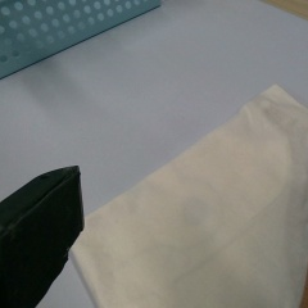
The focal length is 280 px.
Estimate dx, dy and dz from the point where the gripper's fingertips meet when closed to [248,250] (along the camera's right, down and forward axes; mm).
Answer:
(41, 60, 74)

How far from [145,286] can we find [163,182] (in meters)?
0.081

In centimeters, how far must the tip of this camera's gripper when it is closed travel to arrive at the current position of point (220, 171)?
12.4

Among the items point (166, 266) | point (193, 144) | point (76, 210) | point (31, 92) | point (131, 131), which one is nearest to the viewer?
point (76, 210)

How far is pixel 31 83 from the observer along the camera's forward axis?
14.13 inches

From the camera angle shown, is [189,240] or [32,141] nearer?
[189,240]

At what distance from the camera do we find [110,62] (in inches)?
14.27

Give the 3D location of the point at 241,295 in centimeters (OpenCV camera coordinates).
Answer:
(5.4, 8.8, 16.6)

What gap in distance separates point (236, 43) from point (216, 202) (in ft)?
0.767

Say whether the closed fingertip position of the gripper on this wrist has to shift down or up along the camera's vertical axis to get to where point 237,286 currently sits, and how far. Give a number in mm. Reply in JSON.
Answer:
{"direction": "down", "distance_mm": 78}

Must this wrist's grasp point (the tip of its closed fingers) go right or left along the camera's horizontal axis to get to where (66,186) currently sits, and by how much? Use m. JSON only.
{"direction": "left", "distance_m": 0.045}

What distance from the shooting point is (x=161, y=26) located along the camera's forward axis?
40.0 cm

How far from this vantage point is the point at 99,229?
215 mm

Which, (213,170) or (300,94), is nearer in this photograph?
(213,170)

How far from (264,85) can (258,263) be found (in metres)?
0.196

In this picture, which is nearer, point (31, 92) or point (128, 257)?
point (128, 257)

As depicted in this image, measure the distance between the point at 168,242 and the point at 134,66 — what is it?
231 mm

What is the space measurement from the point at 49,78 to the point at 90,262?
0.248m

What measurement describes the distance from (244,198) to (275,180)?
0.029 m

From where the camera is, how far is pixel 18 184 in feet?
0.874

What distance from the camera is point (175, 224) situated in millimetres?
209

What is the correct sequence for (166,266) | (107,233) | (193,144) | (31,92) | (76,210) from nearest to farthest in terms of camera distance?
(76,210) → (166,266) → (107,233) → (193,144) → (31,92)

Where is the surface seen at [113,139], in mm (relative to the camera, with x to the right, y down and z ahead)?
(-38, -14, 280)

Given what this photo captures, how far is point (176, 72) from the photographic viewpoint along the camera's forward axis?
331 mm

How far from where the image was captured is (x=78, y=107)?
318 mm

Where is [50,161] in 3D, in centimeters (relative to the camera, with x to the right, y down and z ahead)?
(-9.6, 0.7, 27.7)

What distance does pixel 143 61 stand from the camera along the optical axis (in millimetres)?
355
